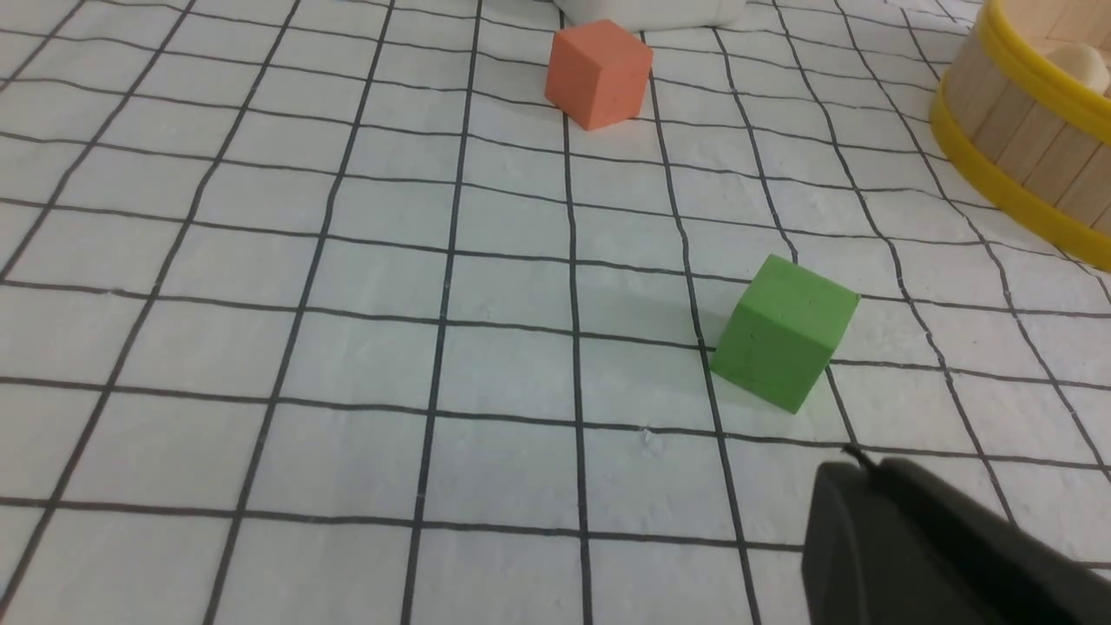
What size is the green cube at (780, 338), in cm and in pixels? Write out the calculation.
True size ≈ 4.8 cm
Endpoints: (752, 393), (814, 273)
Apparent size = √((814 − 752)² + (393 − 273)²) = 135 px
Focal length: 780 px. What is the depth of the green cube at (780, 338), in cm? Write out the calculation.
Depth = focal length × true size ÷ apparent size = 780 × 4.8 ÷ 135 = 27.7 cm
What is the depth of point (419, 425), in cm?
24.8
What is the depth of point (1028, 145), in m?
0.380
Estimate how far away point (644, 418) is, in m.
0.268
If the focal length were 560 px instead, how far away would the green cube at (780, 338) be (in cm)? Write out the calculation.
Depth = focal length × true size ÷ apparent size = 560 × 4.8 ÷ 135 = 19.9 cm
